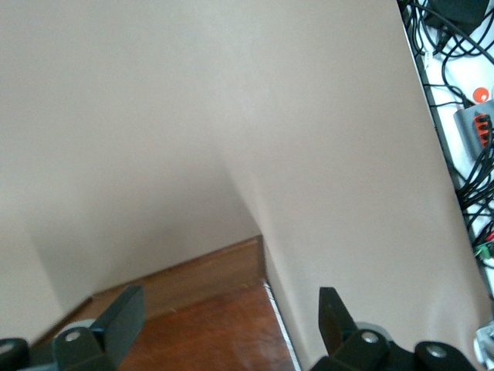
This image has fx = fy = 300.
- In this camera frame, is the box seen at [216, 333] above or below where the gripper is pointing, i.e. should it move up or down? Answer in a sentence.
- Judging by the wrist camera, the tool tip reaches alignment with the box seen at [216, 333] by moving down.
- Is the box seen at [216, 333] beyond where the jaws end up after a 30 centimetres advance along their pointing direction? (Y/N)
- N
